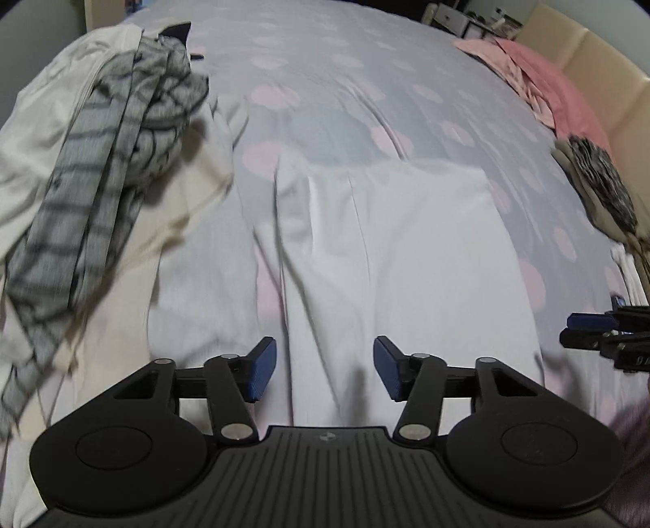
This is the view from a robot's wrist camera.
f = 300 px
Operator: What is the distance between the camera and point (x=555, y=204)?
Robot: 44.2 cm
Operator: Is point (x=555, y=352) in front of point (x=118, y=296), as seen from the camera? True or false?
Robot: false
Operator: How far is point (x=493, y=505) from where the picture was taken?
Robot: 3.7 cm
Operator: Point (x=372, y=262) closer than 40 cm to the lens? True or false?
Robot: true
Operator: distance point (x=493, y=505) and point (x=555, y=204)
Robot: 58.9 cm
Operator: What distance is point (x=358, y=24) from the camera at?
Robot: 71.9 cm
